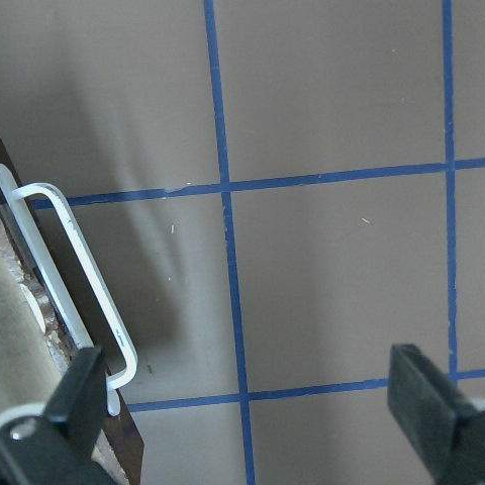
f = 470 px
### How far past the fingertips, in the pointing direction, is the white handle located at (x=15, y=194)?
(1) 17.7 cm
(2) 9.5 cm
(1)

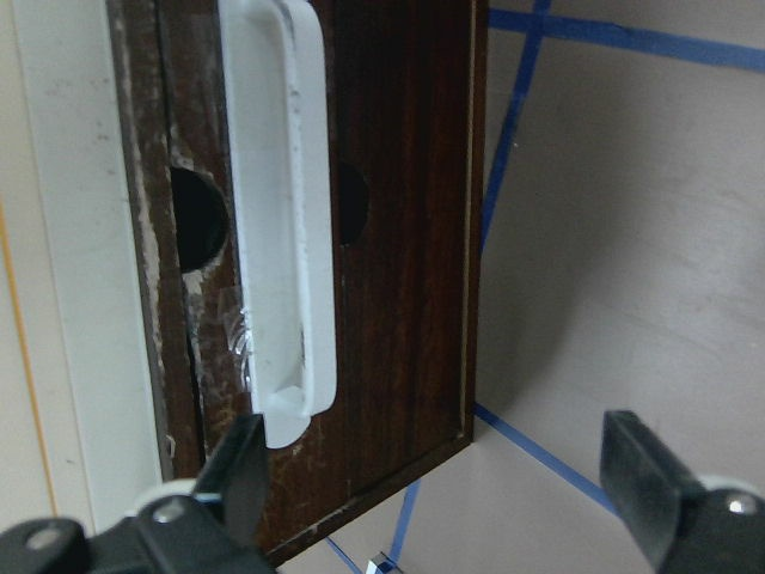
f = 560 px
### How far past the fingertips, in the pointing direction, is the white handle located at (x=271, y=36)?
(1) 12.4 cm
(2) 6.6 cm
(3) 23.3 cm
(2)

